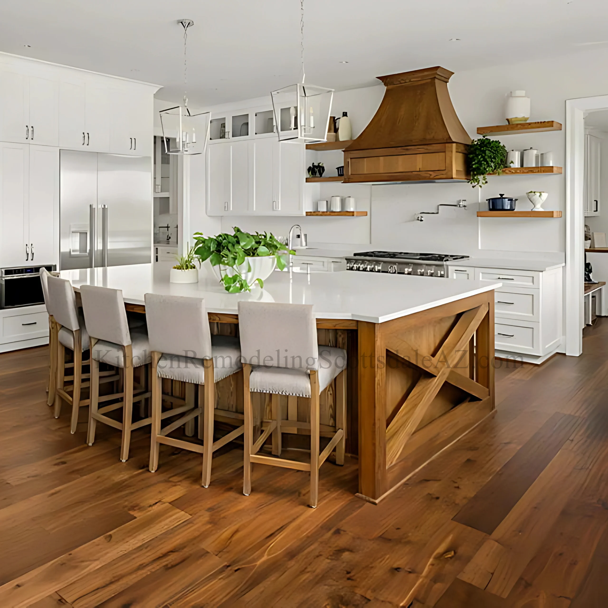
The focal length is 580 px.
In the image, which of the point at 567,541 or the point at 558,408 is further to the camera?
the point at 558,408

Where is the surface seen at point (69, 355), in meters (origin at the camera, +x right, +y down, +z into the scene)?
(-1.87, 0.41, 4.59)

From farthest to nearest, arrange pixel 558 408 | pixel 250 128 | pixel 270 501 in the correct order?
pixel 250 128 > pixel 558 408 > pixel 270 501

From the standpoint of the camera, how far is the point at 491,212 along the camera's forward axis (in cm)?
538

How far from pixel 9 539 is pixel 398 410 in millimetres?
1795

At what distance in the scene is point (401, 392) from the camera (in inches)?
122

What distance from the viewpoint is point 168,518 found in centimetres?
243

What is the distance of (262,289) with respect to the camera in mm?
3336

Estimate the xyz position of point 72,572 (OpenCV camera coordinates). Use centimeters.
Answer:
(-83, 96, 206)

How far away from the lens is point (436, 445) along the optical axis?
10.2 ft

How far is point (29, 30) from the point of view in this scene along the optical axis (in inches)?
177

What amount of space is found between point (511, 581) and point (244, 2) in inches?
147

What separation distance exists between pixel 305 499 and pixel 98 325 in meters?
1.44

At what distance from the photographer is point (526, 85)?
534cm

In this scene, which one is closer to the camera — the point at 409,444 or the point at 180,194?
the point at 409,444

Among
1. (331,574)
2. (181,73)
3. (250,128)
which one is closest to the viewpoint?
(331,574)

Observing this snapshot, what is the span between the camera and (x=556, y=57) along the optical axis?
5125 millimetres

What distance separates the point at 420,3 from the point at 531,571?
3.49 m

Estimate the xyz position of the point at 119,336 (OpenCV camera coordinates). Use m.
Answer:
(-0.96, 0.17, 2.99)

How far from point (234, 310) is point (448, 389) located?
5.13 ft

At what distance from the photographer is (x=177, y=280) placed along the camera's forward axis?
3.59 m

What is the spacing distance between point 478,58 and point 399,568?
4.62m

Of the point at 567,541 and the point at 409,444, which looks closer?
the point at 567,541
